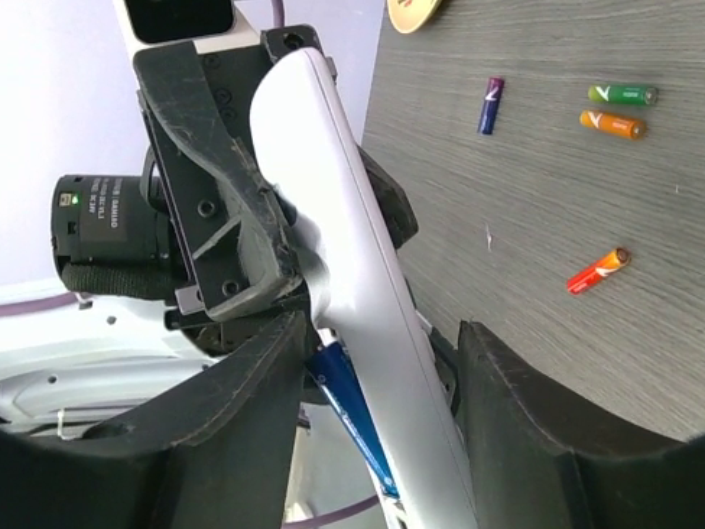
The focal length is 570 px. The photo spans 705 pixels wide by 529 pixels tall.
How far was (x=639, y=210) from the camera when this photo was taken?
291 mm

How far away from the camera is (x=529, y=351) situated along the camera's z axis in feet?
1.23

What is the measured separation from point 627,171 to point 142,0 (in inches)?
9.83

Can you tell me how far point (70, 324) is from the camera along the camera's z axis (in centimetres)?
35.0

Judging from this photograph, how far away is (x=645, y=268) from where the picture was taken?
0.29 meters

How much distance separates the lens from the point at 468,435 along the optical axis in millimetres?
126

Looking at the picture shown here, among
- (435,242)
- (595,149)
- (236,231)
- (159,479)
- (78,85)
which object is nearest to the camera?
(159,479)

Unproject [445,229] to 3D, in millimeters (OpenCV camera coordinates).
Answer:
(81, -31, 486)

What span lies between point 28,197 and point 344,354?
25.13 inches

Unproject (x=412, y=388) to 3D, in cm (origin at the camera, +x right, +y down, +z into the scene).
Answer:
(1.4, 2.9, 13.1)

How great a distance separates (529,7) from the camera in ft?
1.27

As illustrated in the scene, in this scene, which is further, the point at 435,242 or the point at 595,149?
the point at 435,242

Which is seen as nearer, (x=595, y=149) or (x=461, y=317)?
(x=595, y=149)

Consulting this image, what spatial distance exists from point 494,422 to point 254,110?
10.4cm

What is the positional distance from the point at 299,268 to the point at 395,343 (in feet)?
0.09

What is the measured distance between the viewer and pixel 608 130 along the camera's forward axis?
302 millimetres

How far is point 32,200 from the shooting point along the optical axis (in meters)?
0.66

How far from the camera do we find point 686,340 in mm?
261

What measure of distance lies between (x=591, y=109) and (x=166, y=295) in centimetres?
26.5

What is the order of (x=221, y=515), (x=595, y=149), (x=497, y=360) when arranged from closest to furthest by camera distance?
(x=221, y=515) → (x=497, y=360) → (x=595, y=149)

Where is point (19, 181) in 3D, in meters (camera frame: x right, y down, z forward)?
(-0.370, -0.093, 0.650)

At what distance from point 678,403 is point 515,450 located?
23.1 centimetres

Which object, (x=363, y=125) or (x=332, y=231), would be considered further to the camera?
(x=363, y=125)
